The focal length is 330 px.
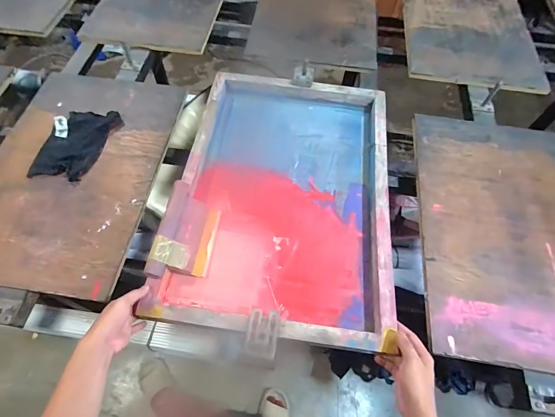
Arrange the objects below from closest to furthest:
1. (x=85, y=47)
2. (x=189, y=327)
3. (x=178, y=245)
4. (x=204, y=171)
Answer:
(x=178, y=245), (x=204, y=171), (x=85, y=47), (x=189, y=327)

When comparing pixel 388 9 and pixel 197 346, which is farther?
pixel 388 9

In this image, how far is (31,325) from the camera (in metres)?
1.319

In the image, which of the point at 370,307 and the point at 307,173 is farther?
the point at 307,173

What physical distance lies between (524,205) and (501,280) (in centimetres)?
20.1

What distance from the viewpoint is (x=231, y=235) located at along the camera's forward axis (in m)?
0.681

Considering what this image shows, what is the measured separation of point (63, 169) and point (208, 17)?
70.7cm

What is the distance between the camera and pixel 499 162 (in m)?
0.853

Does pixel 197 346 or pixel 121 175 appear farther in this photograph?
pixel 197 346

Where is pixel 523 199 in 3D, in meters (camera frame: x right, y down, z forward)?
(0.573, -0.021, 0.776)

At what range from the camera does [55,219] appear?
2.315 feet

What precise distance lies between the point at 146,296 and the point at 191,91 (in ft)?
5.916

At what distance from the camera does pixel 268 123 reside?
0.878 meters

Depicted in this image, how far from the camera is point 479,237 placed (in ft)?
2.385

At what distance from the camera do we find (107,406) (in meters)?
1.276

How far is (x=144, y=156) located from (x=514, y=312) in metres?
0.881

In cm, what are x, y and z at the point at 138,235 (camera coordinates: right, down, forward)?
(-42.9, 8.2, 98.5)

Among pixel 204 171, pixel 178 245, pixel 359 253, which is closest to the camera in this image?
pixel 178 245

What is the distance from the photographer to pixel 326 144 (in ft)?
2.712

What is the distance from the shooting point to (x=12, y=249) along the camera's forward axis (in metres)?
0.666

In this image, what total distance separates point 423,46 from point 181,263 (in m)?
0.989

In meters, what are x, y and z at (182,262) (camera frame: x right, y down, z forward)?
(-0.180, 0.103, 0.609)

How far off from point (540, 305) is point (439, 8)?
1.036 metres
